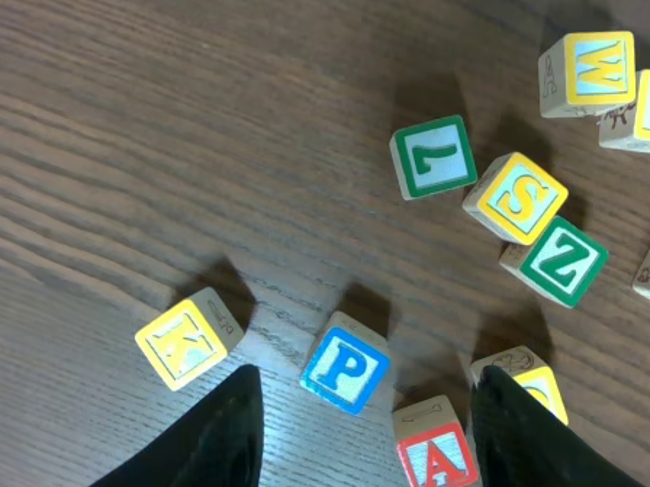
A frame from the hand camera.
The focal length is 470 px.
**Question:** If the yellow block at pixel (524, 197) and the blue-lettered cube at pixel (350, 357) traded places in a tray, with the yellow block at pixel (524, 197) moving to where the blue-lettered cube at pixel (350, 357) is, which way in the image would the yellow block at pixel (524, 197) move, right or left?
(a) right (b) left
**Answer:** (b) left

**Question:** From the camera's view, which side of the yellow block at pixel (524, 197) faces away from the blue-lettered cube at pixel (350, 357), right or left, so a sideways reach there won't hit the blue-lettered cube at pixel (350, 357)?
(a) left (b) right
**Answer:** (b) right

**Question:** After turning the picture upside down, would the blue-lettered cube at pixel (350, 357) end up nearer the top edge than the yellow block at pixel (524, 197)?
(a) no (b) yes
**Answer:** (b) yes

